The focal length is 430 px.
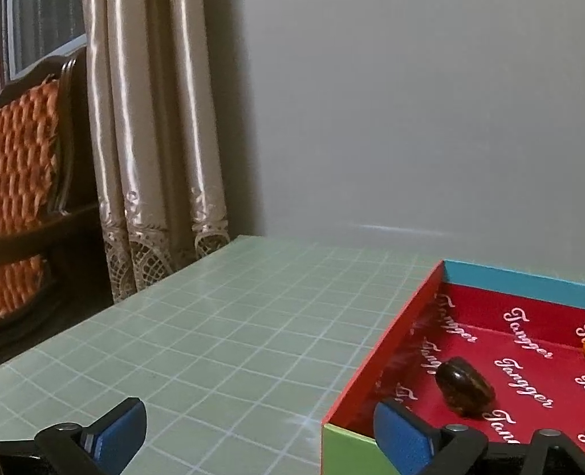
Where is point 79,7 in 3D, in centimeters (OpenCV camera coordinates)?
(-70.6, -83.4, 119.8)

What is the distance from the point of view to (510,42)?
0.50 metres

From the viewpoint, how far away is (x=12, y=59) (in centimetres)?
118.1

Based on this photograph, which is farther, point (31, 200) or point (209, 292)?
point (31, 200)

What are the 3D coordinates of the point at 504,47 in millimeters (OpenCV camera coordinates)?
(297, -276, 504)

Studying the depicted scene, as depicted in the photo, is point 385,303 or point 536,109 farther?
point 536,109

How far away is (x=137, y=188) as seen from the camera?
654 millimetres

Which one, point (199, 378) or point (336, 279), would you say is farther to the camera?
point (336, 279)

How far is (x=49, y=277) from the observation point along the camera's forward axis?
72.7 centimetres

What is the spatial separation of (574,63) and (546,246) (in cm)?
26.8

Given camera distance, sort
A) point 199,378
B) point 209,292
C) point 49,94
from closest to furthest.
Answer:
point 199,378 < point 209,292 < point 49,94

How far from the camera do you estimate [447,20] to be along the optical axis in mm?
532

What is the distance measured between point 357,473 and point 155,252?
0.58m

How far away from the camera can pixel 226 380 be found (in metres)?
0.30

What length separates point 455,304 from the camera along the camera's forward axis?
36.7 cm

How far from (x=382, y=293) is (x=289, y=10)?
0.49 m

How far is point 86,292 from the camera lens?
0.75 meters

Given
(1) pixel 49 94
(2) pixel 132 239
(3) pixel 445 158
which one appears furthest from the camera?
(1) pixel 49 94

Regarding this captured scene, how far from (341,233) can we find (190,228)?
0.899ft

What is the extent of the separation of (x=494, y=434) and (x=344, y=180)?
49.5 cm

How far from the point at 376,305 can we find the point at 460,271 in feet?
0.32

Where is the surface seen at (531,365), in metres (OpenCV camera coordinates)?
(0.195, 0.095, 0.294)

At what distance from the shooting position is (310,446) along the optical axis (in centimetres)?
23.3
